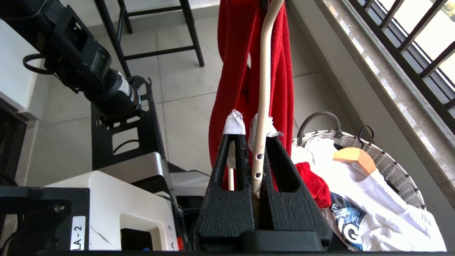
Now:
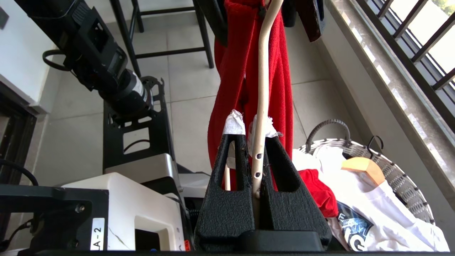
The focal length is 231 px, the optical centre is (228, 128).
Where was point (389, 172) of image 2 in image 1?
[380, 161]
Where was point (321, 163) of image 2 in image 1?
[313, 155]
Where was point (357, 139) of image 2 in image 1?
[348, 129]
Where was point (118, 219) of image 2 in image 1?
[101, 217]
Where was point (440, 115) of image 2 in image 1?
[429, 102]
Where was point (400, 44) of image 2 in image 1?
[387, 34]
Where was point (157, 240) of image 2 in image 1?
[149, 239]
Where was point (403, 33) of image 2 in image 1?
[389, 23]
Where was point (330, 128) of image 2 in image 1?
[320, 120]
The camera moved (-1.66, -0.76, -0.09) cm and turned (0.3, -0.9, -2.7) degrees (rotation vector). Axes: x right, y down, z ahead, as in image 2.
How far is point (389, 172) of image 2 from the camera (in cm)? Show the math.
Same point in image 1: (380, 161)
Lens distortion: small
Corrected for the turn = (380, 161) rotated by (-0.3, 0.9, 2.7) degrees = (384, 170)
Disparity in x = 384 - 389 = -5 px, too small to triangulate
Depth by eye: about 64.5 cm
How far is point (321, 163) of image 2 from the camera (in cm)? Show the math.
Same point in image 1: (313, 155)
Lens distortion: small
Corrected for the turn = (313, 155) rotated by (-0.3, 0.9, 2.7) degrees = (316, 160)
Disparity in x = 316 - 321 = -5 px, too small to triangulate
Depth by eye: about 64.5 cm
